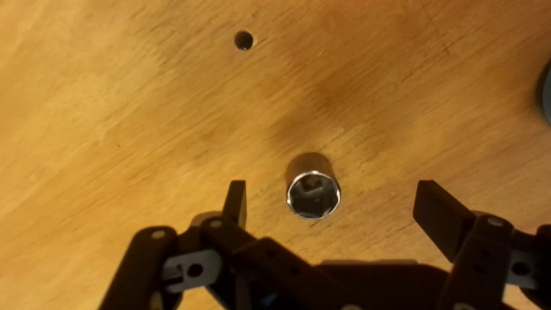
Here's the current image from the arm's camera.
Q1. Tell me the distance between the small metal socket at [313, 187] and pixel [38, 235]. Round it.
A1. 18 cm

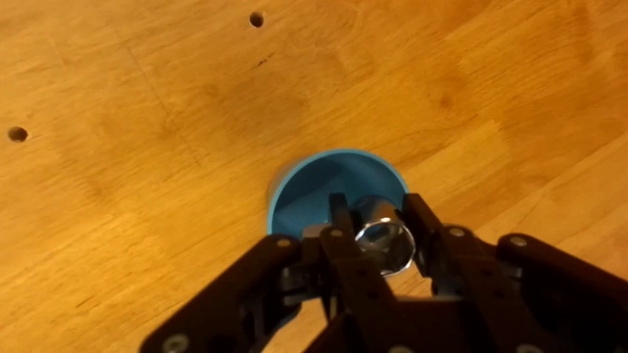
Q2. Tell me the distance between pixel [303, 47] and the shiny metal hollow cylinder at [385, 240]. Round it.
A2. 15 cm

